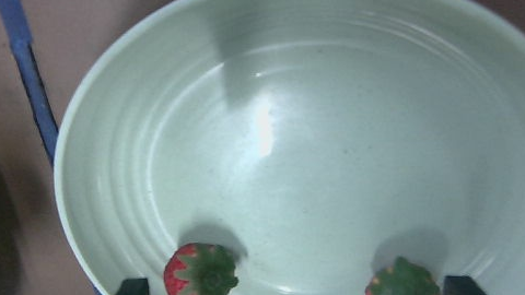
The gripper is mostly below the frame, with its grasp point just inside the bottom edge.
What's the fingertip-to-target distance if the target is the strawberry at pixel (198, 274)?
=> about 6.5 cm
